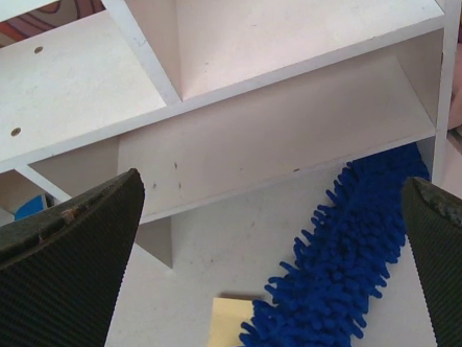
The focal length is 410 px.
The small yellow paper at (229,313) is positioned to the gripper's left.
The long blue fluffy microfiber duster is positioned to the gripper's right.
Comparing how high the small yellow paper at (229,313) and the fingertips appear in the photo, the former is lower.
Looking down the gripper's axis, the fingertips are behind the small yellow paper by 5 centimetres.
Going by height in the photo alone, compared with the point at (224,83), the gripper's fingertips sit lower.
